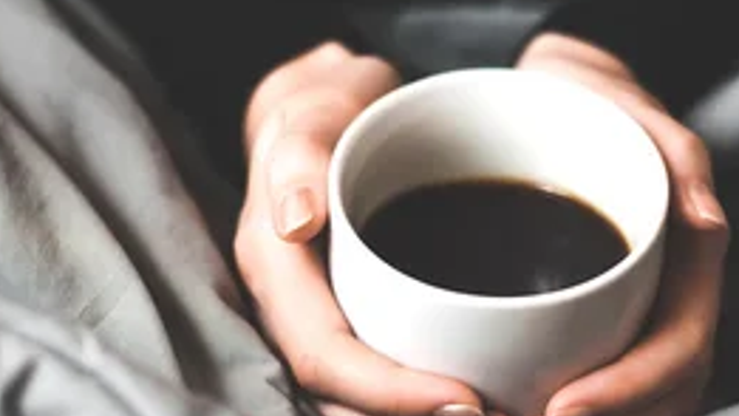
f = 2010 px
- Quick check: the white mug wider than 4 centimeters?
- yes
- What's the distance to the white mug from the camera position? (in centimetres)
- 57.0 centimeters
- Along whichever side is longest, how long is the black coffee? (in centimetres)
- 7.6 centimeters
